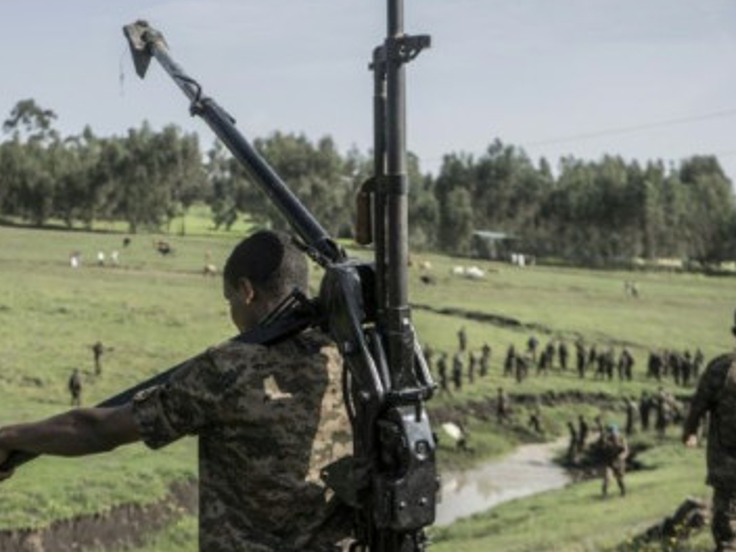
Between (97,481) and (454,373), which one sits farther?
(454,373)

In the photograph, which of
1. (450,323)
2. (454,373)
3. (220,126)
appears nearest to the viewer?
(220,126)

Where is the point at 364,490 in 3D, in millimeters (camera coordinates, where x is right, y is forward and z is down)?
(-15, 4592, 939)

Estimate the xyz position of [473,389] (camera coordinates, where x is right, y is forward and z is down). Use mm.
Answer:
(5355, 55007, 5909)

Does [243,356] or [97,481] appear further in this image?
[97,481]

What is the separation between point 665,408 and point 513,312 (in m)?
28.6

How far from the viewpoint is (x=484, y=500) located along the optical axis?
39.7 metres

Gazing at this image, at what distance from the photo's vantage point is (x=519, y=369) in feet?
194

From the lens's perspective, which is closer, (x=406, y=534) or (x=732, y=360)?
(x=406, y=534)

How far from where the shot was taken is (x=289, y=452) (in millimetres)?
4733

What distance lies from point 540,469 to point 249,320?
1643 inches

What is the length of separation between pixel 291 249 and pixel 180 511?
1116 inches

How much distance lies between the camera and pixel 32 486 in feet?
100

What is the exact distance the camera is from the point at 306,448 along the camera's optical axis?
15.6 feet

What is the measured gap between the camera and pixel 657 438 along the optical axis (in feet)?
162

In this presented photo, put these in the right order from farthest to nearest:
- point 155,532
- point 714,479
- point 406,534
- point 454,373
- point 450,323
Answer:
point 450,323 → point 454,373 → point 155,532 → point 714,479 → point 406,534

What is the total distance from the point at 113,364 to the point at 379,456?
46568mm

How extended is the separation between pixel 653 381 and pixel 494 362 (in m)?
9.94

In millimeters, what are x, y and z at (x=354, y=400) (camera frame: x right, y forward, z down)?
(-65, 4876, 577)

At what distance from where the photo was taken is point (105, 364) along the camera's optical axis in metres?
48.9

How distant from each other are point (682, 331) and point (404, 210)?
264ft

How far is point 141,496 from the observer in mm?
31354

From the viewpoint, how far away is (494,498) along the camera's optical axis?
40.2 m
